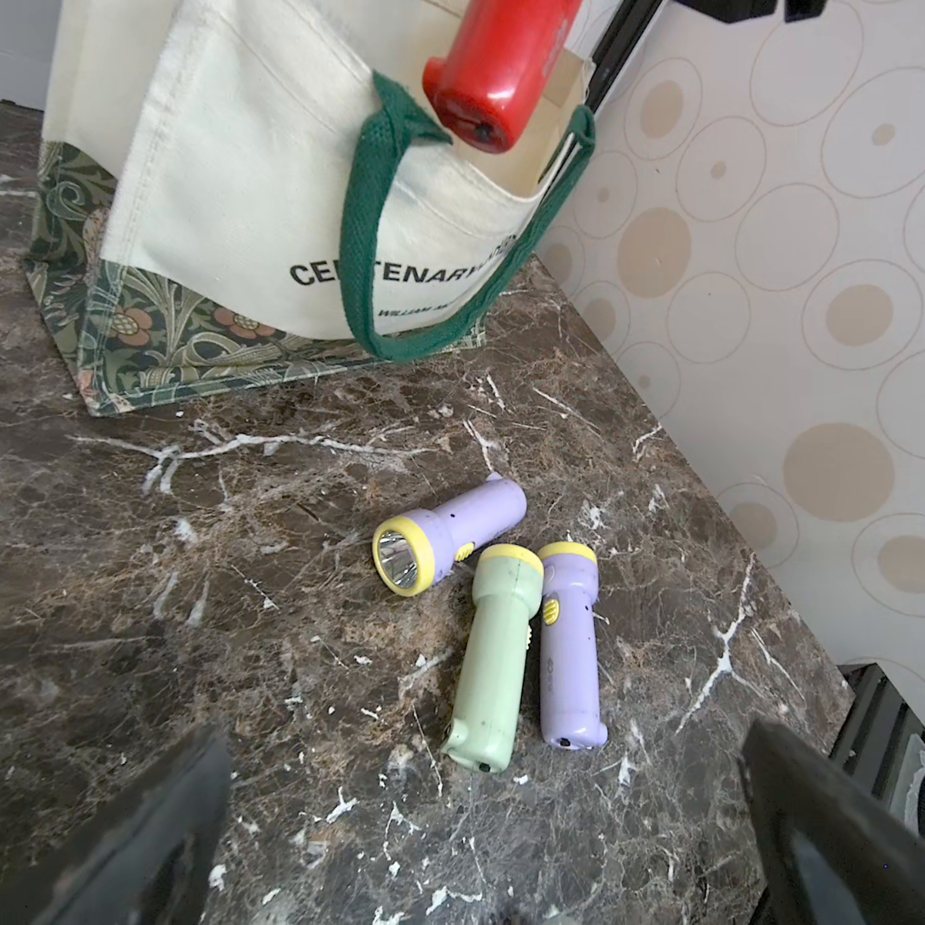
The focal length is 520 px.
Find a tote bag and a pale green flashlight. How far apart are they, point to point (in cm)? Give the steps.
Tote bag: at (272, 233), depth ≈ 24.4 cm
Pale green flashlight: at (509, 573), depth ≈ 32.7 cm
Gap in the image plane ≈ 20.2 cm
Depth gap = 32.7 - 24.4 = 8.3 cm
Straight-line distance = √(gap in the image plane² + depth gap²) = √(20.2² + 8.3²) = 21.8 cm
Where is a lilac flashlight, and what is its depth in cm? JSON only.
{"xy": [422, 541], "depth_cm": 30.2}
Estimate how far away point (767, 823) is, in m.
0.089
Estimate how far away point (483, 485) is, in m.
0.383
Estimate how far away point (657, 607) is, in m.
0.446
